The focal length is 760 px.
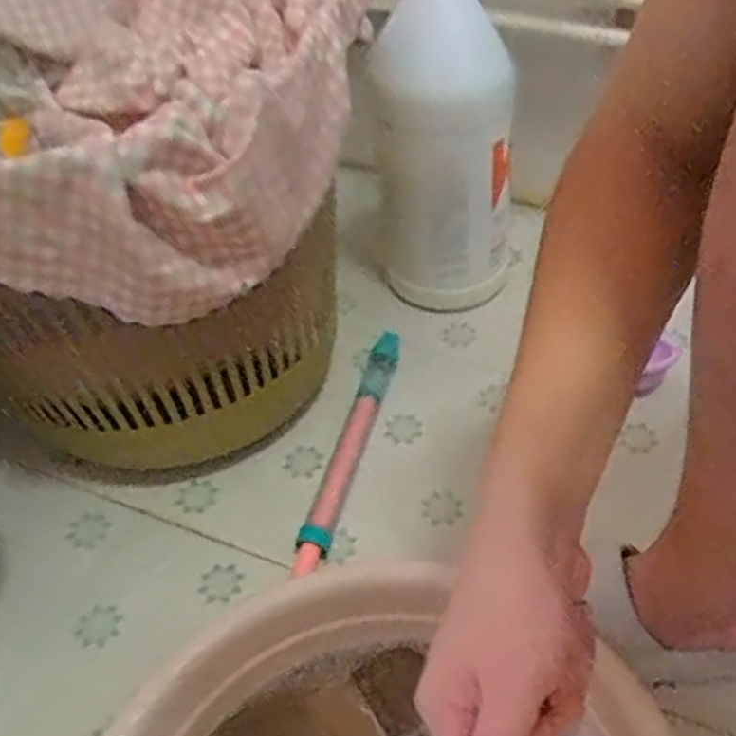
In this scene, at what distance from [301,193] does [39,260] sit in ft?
0.604

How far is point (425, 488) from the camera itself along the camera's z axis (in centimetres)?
72.7

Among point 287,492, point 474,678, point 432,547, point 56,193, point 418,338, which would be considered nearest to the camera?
point 474,678

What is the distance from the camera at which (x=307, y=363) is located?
73.8 cm

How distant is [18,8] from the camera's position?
2.215 feet

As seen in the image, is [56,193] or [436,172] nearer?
[56,193]

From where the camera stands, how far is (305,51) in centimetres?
54.7

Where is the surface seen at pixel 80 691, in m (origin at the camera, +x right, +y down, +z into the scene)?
(-0.229, 0.260, 0.607)

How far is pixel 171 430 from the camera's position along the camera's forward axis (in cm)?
67.8

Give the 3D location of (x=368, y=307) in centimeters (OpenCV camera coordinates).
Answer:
(0.3, -6.7, 91.8)

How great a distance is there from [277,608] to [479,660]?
21.5 cm

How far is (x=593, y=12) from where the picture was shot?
0.810 meters

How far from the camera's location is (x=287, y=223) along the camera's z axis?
57.6cm

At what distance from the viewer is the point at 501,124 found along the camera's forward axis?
0.777 m

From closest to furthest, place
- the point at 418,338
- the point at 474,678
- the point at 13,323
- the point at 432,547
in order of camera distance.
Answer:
1. the point at 474,678
2. the point at 13,323
3. the point at 432,547
4. the point at 418,338

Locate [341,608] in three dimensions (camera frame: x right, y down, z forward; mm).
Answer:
(-17, 163, 504)

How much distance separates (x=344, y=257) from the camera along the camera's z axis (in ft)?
2.830

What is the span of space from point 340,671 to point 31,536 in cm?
34.2

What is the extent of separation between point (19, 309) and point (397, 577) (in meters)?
0.320

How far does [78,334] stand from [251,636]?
264 mm

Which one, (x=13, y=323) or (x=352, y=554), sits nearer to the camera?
(x=13, y=323)

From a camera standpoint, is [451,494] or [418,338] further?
[418,338]

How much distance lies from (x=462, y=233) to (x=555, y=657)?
582 millimetres
